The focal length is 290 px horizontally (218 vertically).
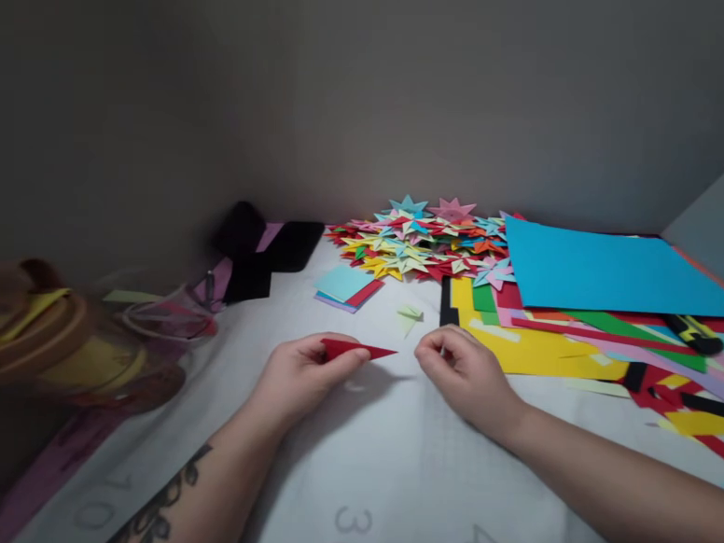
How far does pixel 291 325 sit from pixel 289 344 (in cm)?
12.1

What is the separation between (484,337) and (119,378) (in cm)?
36.6

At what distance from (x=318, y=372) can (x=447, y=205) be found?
0.41 meters

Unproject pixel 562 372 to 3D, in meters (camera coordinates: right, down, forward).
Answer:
(0.225, 0.150, 0.311)

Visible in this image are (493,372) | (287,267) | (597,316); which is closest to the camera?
(493,372)

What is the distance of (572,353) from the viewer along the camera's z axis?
0.33 meters

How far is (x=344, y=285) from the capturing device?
1.463ft

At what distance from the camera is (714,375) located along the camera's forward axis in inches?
11.47

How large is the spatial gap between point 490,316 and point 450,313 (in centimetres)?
5.1

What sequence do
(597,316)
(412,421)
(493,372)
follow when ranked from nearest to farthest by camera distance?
(493,372)
(412,421)
(597,316)

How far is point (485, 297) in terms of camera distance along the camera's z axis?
402 millimetres

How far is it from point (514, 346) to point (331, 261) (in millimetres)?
320

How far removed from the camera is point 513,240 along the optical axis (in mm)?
436

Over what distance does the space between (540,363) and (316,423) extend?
255 mm

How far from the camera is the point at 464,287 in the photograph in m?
0.42

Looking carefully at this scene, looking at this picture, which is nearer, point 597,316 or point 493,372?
point 493,372

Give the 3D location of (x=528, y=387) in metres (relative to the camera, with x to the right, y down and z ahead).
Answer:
(0.178, 0.164, 0.301)

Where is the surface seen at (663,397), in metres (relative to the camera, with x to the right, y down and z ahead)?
(0.319, 0.177, 0.283)

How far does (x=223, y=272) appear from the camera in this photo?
0.50 metres

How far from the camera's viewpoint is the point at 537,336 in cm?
34.4

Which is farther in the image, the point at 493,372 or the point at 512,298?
the point at 512,298

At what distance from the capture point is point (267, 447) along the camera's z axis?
0.820 feet
